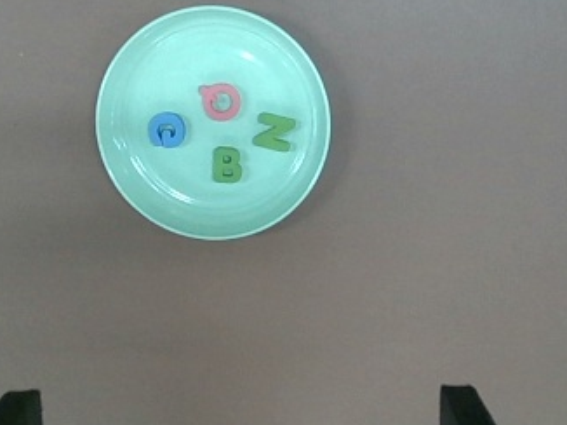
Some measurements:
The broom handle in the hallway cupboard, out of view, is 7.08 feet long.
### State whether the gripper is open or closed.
It is open.

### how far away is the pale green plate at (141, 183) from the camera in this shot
59.2 centimeters.

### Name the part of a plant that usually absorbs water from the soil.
The roots

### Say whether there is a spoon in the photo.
No, there is no spoon in the photo.

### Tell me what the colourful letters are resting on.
A pale green plate

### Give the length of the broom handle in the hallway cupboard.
7.08 feet

